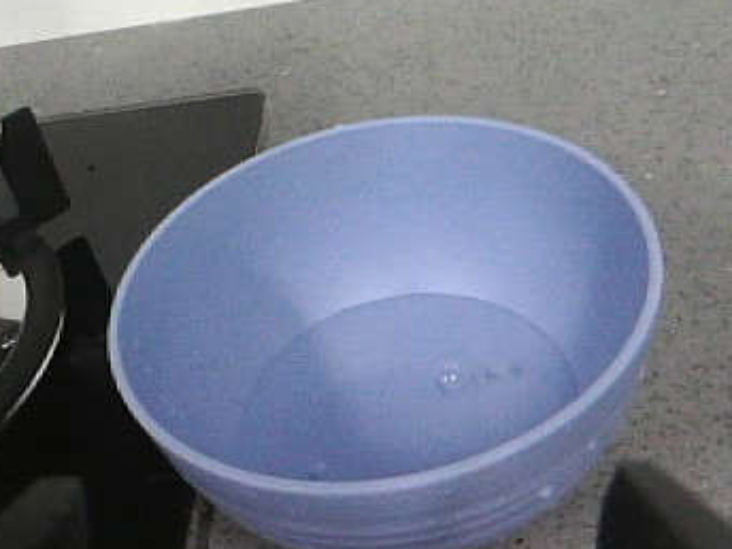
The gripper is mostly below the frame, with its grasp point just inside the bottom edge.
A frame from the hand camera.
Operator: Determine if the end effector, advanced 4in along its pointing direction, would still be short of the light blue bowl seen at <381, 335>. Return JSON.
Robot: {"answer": true}
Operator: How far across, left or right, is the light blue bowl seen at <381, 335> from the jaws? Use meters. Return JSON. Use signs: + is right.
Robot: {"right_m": 0.013}
